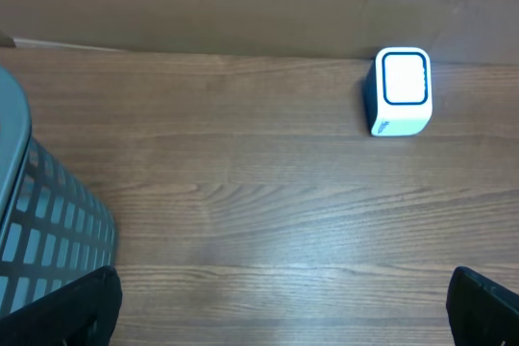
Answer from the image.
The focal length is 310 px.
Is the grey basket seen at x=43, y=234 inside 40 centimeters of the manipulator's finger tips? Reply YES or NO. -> YES
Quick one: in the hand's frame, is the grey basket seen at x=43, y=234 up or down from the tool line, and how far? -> 8.7 centimeters down
